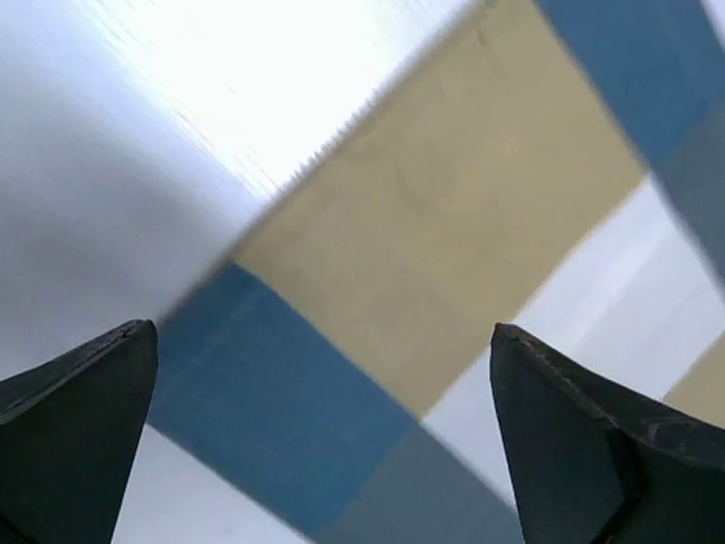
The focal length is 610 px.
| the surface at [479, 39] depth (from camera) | 12.0 inches |
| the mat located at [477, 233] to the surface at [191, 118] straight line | 6.3 inches |
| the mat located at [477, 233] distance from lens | 13.1 inches |
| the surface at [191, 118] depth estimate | 10.6 inches |
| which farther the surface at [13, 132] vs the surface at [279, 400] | the surface at [279, 400] |
